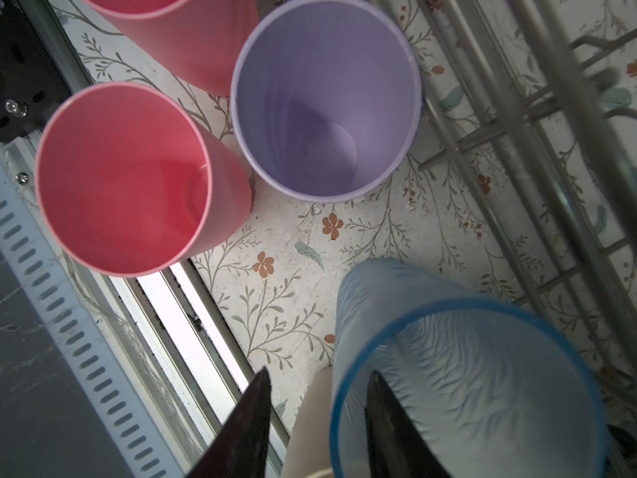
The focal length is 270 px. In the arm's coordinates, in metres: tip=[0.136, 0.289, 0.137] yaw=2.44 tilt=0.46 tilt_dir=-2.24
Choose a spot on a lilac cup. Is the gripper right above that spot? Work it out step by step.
Lilac cup: pixel (331, 153)
Going straight down, the gripper lands at: (322, 387)
Gap right in the picture ≈ 0.004 m
Gap up in the picture ≈ 0.111 m
Picture right, in the arm's axes = (cos(yaw), sin(yaw)) = (cos(2.44), sin(2.44)) = (-0.764, 0.645)
Picture up, in the arm's axes = (-sin(yaw), cos(yaw)) = (-0.645, -0.764)
Move = gap right · picture right + gap up · picture up = 0.004 · (-0.764, 0.645) + 0.111 · (-0.645, -0.764) = (-0.075, -0.082) m
New position = tip + move = (0.136, 0.289) + (-0.075, -0.082) = (0.061, 0.207) m
Distance to move = √((-0.075)² + (-0.082)²) = 0.111 m
Lined up (within 0.02 m)? 0.111 ≥ 0.02, so no
